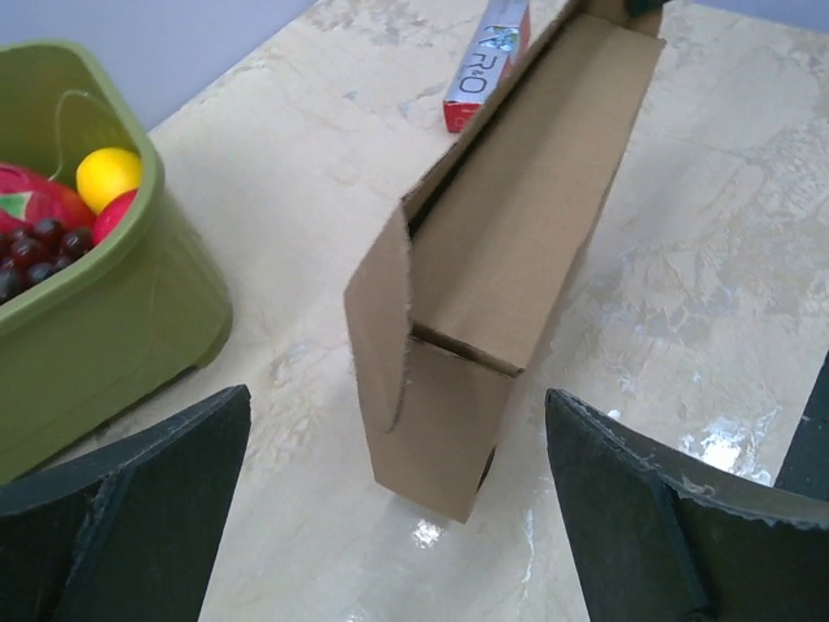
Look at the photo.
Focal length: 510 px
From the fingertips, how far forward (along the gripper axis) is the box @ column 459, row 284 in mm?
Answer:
roughly 51 millimeters
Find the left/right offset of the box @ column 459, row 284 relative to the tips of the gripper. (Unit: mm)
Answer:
right 22 millimeters
